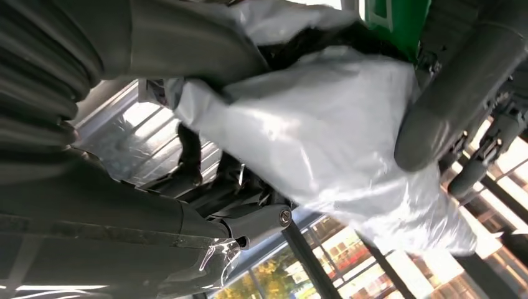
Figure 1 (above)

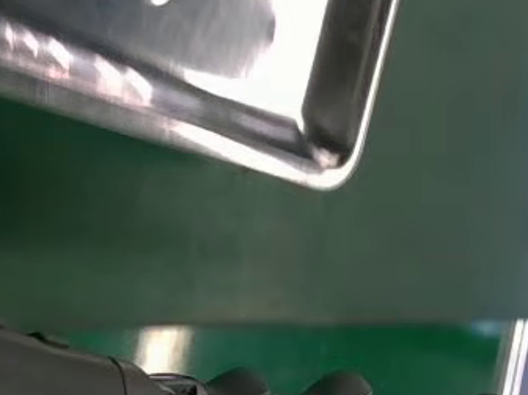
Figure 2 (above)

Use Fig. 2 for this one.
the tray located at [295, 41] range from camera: 0.26 meters
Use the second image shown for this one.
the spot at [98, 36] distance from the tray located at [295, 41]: 0.08 meters
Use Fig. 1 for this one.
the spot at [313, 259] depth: 2.99 meters
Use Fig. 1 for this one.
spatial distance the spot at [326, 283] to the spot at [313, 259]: 0.28 meters
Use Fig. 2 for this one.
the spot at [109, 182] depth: 0.31 meters
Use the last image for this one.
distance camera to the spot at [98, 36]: 0.21 meters
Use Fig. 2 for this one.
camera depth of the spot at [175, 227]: 0.34 meters
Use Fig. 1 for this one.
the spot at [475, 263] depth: 2.45 meters
